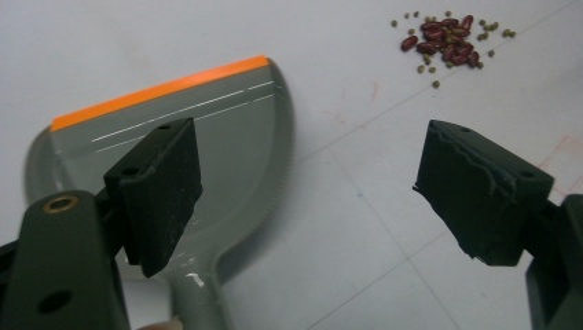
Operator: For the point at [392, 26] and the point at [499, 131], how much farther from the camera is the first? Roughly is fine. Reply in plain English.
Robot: The point at [392, 26] is more remote from the camera than the point at [499, 131] by 38 mm.
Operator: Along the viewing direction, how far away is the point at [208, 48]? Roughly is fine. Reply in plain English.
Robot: The distance between the lens and the point at [208, 48] is 249 mm.
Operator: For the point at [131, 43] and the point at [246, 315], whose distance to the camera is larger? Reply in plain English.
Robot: Of the pair the point at [131, 43] and the point at [246, 315], the one farther out is the point at [131, 43].
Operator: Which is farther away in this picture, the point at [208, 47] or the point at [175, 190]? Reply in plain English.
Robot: Depth comparison of the point at [208, 47] and the point at [175, 190]: the farther is the point at [208, 47].
